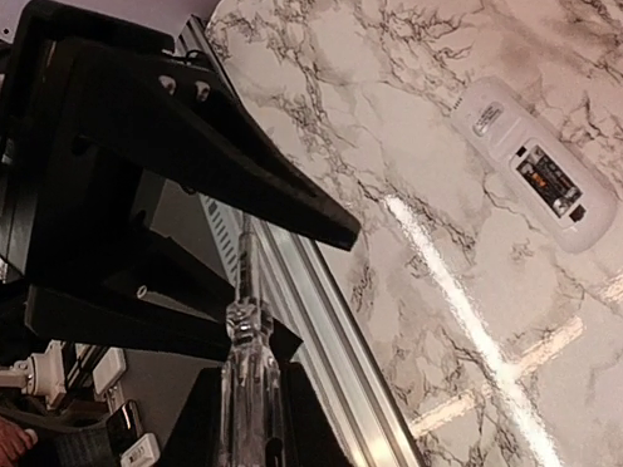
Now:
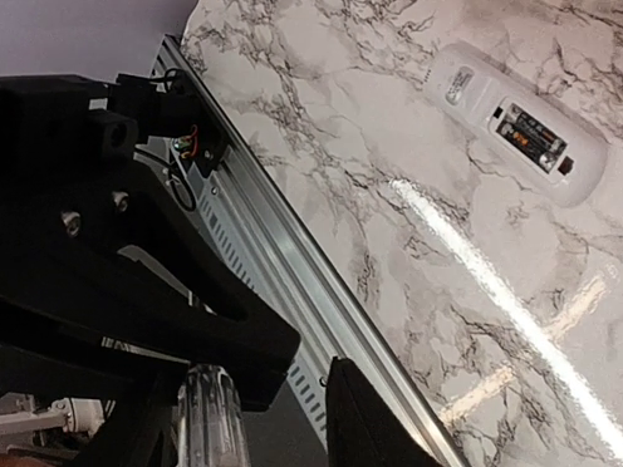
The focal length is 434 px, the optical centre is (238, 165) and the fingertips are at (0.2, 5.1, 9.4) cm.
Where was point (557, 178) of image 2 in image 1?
[567, 224]
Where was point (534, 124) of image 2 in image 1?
[554, 169]
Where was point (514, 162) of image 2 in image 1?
[528, 201]
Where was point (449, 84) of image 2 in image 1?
[478, 116]
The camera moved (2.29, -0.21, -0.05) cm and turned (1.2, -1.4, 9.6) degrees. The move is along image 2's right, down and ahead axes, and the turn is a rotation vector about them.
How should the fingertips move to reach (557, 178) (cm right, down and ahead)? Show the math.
Match in image 1: (567, 224)
Lens distortion: too large to triangulate
Depth ≈ 20.1 cm
Right of the camera ≈ 18.1 cm
Down from the camera ≈ 0.8 cm
Offset = (right, down, depth) - fingertips = (18.1, 0.8, 20.1) - (0.2, 5.1, 9.4) = (17.9, -4.3, 10.7) cm
Would closing now pinch that exact spot? no
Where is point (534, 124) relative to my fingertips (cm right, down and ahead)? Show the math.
Match in image 1: (554, 169)
Lens distortion: too large to triangulate
Depth ≈ 21.4 cm
Right of the camera ≈ 17.4 cm
Down from the camera ≈ -2.4 cm
Offset = (right, down, depth) - fingertips = (17.4, -2.4, 21.4) - (0.2, 5.1, 9.4) = (17.2, -7.5, 12.0) cm
Would closing now pinch that exact spot? no
